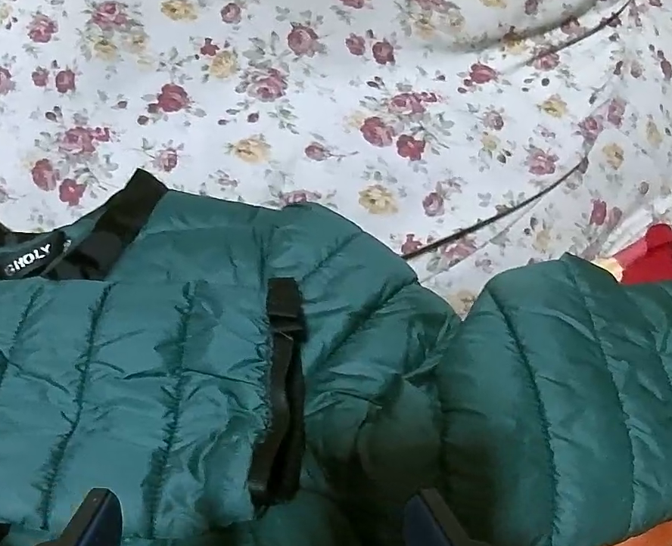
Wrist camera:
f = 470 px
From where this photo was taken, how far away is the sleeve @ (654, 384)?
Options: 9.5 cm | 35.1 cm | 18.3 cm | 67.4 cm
18.3 cm
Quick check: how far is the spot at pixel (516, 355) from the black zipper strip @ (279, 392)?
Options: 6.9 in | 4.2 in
4.2 in
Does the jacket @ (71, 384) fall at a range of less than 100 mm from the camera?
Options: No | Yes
No
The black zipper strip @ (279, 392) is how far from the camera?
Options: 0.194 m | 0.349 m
0.194 m
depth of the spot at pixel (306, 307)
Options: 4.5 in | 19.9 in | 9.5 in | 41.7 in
9.5 in
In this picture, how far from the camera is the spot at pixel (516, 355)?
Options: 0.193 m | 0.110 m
0.193 m
